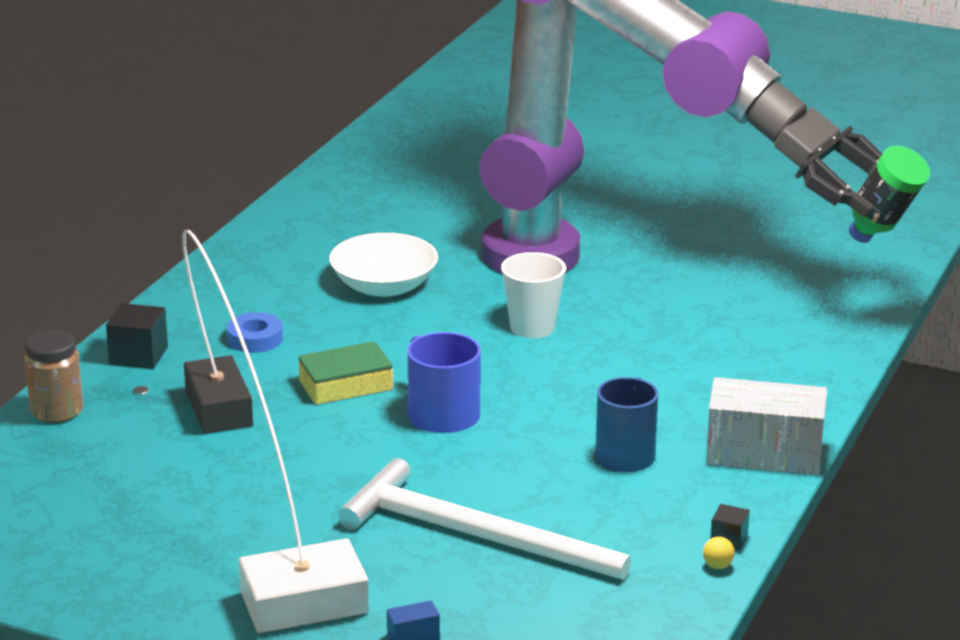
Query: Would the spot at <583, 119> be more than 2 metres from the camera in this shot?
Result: yes
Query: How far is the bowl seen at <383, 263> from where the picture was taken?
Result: 3.0 metres
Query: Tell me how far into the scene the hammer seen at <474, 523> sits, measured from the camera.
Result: 2.4 metres
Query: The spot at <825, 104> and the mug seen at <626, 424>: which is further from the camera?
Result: the spot at <825, 104>
